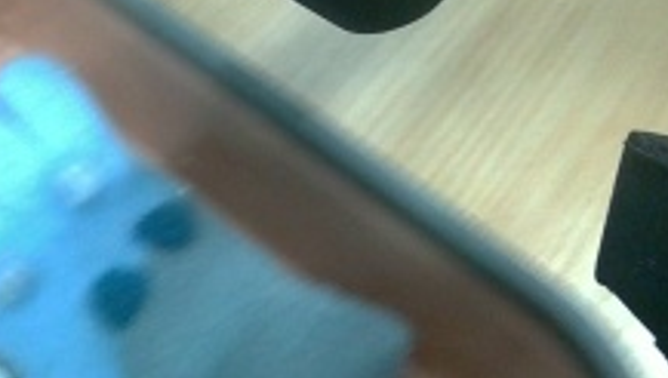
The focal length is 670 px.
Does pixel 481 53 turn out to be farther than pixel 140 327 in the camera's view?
Yes

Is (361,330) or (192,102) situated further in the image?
(192,102)

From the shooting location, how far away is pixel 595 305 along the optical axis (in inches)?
8.85

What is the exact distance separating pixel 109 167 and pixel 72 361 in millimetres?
47

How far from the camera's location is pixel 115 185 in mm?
160

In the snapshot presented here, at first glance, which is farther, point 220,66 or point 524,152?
point 524,152

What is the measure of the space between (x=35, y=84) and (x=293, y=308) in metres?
0.086

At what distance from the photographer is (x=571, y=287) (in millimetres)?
227

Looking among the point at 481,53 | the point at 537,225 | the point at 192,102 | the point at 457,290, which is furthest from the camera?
the point at 481,53

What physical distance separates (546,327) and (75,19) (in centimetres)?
14.6

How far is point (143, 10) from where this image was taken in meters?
0.160

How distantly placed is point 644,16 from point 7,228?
239mm

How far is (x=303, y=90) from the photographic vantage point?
0.248 m

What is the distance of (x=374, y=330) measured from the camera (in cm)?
15.1

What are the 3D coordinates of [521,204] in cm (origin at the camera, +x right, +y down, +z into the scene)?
(6.1, 0.4, 23.6)

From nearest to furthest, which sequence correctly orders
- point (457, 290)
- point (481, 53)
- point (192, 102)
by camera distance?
point (457, 290)
point (192, 102)
point (481, 53)

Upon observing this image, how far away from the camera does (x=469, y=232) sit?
13.7cm

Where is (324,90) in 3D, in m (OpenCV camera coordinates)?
(-0.004, -0.037, 0.249)

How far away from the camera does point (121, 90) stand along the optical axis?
20.3 centimetres

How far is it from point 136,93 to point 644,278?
147 mm

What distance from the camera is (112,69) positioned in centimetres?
19.4

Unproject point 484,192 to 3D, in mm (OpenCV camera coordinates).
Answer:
(49, 0, 237)
